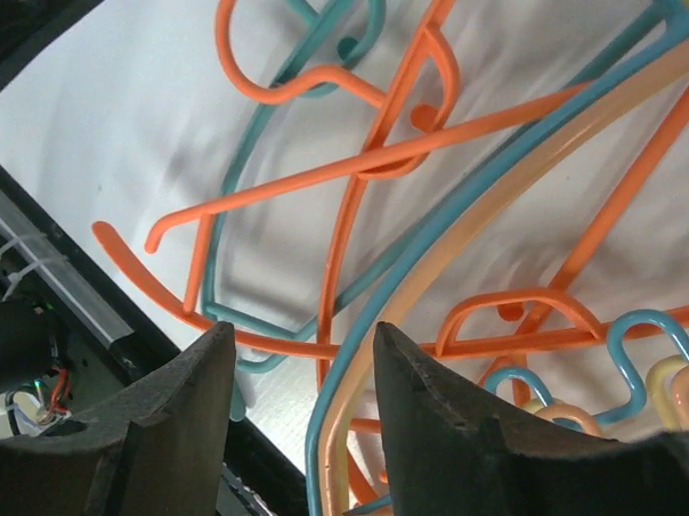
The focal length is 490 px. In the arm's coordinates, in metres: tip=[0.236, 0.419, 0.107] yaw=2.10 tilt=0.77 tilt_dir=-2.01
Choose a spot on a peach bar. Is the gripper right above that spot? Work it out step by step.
Peach bar: pixel (427, 275)
Where the gripper would land: (366, 286)
Offset right in the picture ≈ 0.024 m
Offset up in the picture ≈ 0.009 m
Picture right, in the arm's axes = (cos(yaw), sin(yaw)) = (cos(2.10), sin(2.10)) = (-0.505, 0.863)
Picture up, in the arm's axes = (-sin(yaw), cos(yaw)) = (-0.863, -0.505)
Move = offset right · picture right + offset up · picture up = 0.024 · (-0.505, 0.863) + 0.009 · (-0.863, -0.505) = (-0.020, 0.016) m
Goal = tip + move = (0.236, 0.419) + (-0.020, 0.016) = (0.216, 0.435) m
Distance to move = √((-0.020)² + 0.016²) = 0.026 m
Lined up (within 0.02 m)? 0.026 ≥ 0.02, so no
